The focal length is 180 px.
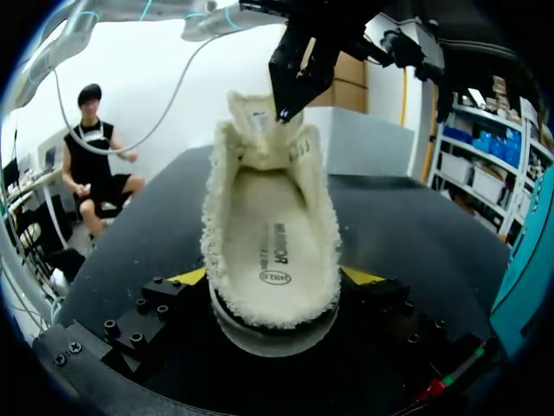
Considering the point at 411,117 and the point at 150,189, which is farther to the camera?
the point at 411,117

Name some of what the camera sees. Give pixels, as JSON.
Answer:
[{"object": "shoe tongue", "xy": [255, 130]}]

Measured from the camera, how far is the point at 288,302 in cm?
8.2

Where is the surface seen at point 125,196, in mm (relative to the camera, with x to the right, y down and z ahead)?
(-1071, -66, 963)

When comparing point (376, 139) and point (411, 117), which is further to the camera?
point (411, 117)

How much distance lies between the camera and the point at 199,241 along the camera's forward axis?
159mm

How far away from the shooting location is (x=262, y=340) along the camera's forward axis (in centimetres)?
7.0

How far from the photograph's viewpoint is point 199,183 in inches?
11.59

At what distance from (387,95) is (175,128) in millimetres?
2055

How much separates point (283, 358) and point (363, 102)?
1835mm

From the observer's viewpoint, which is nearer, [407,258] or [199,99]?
[407,258]

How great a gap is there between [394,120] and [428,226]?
187.6cm

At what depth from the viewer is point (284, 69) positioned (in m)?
0.098

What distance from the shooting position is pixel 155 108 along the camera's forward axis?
45.77 inches

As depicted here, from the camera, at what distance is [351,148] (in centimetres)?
36.0

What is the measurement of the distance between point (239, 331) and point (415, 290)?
0.459ft

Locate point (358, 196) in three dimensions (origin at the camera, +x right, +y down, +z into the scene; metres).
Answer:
(0.133, -0.015, 0.280)

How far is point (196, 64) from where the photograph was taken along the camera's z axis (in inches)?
42.29
